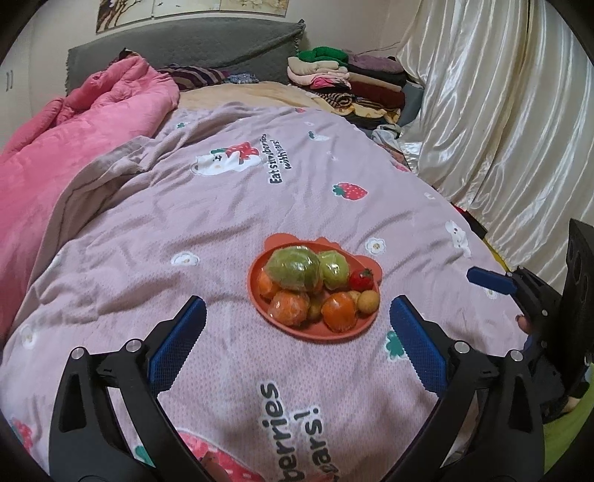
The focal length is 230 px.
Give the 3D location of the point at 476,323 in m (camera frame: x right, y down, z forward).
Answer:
(0.279, 0.134, 0.256)

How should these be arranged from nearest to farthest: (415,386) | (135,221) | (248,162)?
(415,386) → (135,221) → (248,162)

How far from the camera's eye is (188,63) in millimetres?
1264

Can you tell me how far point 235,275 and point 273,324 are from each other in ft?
0.245

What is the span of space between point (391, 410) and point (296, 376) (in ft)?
0.356

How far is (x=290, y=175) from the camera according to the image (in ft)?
1.438

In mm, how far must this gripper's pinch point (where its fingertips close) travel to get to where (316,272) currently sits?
86

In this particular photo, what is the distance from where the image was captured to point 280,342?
216 mm

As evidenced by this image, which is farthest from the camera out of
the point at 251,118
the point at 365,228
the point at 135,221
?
the point at 251,118

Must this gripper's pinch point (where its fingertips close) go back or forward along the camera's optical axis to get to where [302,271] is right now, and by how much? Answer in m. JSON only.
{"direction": "forward", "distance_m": 0.079}

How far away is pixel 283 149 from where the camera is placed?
528mm

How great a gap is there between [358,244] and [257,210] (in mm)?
159

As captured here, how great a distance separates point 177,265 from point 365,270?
0.218 m

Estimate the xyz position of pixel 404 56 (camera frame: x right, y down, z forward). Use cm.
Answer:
(91.8, -155.1, 133.5)

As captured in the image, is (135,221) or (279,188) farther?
(279,188)

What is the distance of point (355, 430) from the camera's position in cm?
15.7

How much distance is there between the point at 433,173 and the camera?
1.230m

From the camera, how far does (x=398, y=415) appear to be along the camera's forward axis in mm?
164

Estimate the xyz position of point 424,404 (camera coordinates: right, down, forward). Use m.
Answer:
(0.138, 0.181, 0.169)

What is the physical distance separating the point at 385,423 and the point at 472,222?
153.7 centimetres

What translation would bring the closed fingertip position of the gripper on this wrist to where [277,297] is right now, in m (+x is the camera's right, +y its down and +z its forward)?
(-0.019, 0.026, 0.095)

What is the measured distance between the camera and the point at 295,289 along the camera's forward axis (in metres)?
0.216

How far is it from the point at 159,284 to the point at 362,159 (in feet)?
1.769

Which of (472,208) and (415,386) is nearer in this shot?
(415,386)

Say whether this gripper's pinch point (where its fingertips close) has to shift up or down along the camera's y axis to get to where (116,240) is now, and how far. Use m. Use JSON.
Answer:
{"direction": "up", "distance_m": 0.031}

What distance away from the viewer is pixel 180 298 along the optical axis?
0.744 feet

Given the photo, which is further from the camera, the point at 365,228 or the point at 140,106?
the point at 140,106
